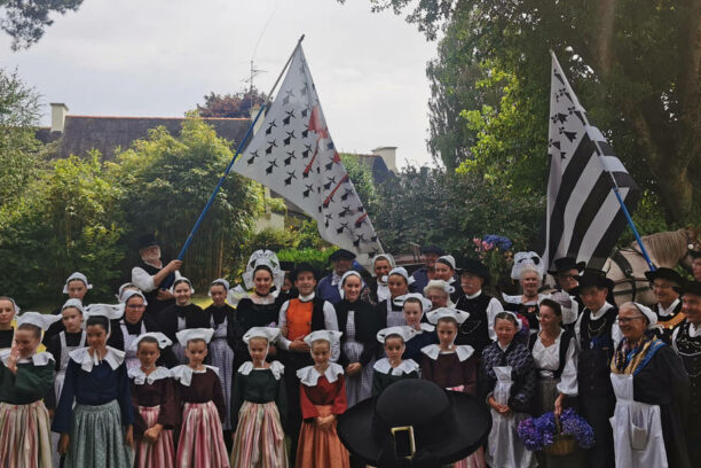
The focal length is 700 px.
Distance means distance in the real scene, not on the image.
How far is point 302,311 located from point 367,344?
0.75 meters

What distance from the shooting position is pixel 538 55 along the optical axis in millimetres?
12019

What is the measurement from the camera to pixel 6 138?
21135 millimetres

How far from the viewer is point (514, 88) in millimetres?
15434

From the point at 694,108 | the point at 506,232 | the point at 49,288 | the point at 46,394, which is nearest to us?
the point at 46,394

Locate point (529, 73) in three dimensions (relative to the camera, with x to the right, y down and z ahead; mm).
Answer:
(3328, -2975, 12966)

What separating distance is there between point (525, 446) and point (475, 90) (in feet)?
86.4

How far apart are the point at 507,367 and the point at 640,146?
23.3 ft

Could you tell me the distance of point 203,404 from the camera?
6.01m

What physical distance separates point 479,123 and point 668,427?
14394 mm

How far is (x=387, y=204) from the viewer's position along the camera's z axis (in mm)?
15524

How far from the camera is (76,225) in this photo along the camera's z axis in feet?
67.8

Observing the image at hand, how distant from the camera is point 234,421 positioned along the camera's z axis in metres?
7.15

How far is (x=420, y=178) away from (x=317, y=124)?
7.02 metres

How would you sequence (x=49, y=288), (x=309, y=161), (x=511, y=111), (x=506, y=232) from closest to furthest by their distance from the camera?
(x=309, y=161)
(x=506, y=232)
(x=511, y=111)
(x=49, y=288)

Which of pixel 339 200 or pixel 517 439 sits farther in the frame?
pixel 339 200

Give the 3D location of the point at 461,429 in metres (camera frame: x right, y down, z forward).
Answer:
(0.32, 0.56, 2.08)

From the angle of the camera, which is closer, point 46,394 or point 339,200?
point 46,394

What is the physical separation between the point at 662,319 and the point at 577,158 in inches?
73.1

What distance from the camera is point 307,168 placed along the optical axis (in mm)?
8417

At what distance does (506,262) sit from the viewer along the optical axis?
41.4 feet

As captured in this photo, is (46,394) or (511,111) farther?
(511,111)

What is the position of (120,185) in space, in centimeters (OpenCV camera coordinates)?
(-717, -152, 2164)
